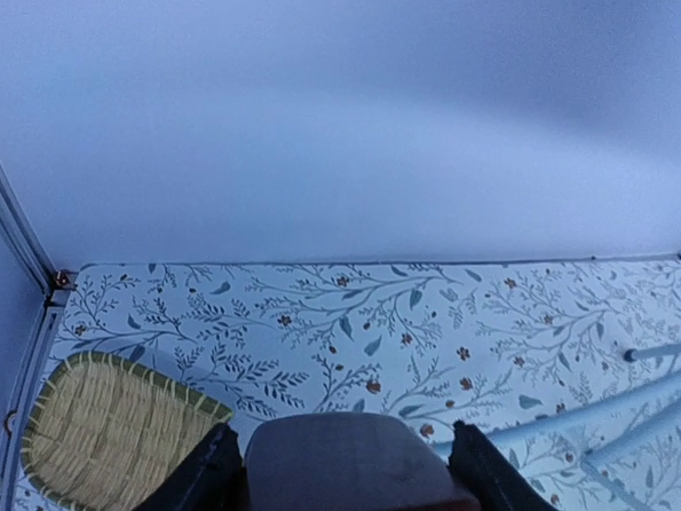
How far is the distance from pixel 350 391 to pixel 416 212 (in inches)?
8.90

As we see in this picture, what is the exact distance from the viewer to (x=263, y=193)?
428mm

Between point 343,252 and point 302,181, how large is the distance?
0.127 meters

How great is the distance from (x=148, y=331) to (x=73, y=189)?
0.631 feet

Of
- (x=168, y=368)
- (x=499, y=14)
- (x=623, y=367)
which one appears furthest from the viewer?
(x=623, y=367)

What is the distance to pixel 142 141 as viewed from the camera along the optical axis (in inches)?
14.10

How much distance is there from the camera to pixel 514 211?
1.597 feet

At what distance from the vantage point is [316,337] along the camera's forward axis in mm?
437

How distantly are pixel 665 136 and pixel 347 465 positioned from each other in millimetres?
612

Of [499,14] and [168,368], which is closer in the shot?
[499,14]

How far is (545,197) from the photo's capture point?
47.5 cm

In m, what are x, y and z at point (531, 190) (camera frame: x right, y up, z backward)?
(0.250, 0.084, -0.464)

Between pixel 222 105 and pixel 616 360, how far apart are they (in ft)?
1.904

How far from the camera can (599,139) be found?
1.336 feet

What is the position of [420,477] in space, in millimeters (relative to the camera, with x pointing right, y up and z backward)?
(15, -42, -64)

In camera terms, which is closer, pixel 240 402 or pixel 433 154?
pixel 240 402

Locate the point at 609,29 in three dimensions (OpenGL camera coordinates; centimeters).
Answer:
(29.0, 24.2, -30.1)

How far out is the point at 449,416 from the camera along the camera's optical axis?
38.2 cm

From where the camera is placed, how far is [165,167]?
385 mm

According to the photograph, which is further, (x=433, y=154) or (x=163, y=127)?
(x=433, y=154)

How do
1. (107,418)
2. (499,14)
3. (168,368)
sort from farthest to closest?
(168,368), (107,418), (499,14)

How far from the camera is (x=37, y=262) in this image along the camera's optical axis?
1.436 ft

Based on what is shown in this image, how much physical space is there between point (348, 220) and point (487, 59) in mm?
245
